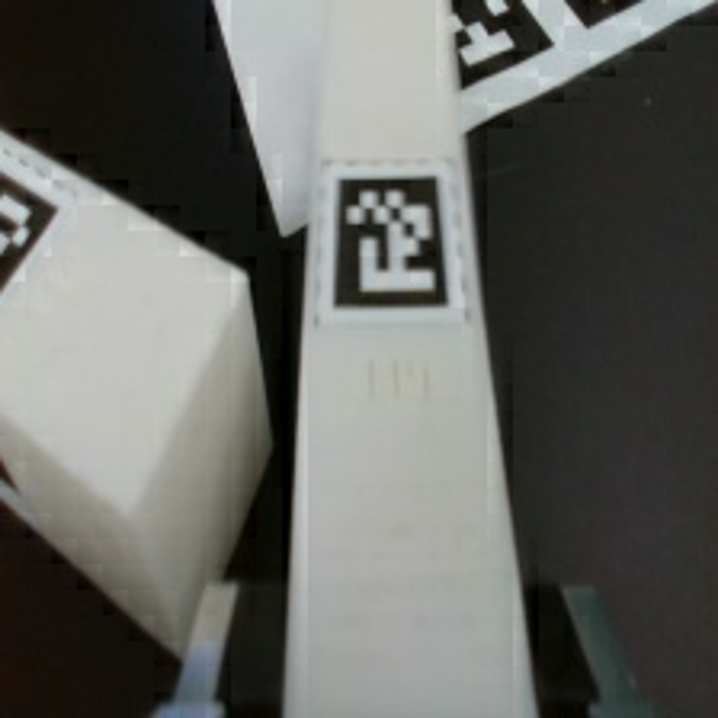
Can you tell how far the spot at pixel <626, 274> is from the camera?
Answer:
13cm
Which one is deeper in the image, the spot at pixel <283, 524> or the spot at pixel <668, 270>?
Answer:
the spot at pixel <668, 270>
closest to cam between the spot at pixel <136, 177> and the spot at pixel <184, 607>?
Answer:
the spot at pixel <184, 607>
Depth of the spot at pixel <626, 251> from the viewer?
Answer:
13cm
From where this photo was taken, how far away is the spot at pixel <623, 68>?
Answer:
16cm
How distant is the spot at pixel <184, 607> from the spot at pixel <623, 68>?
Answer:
15cm
